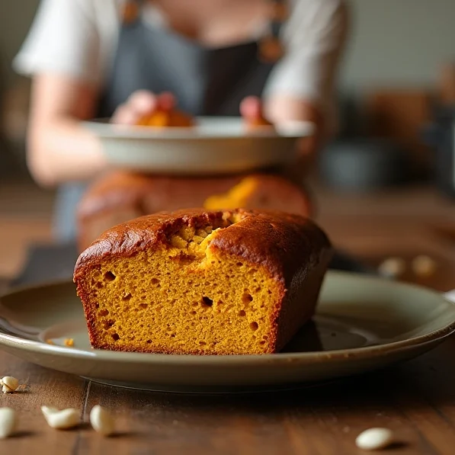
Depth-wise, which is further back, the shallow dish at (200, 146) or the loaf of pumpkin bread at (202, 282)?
The shallow dish is further.

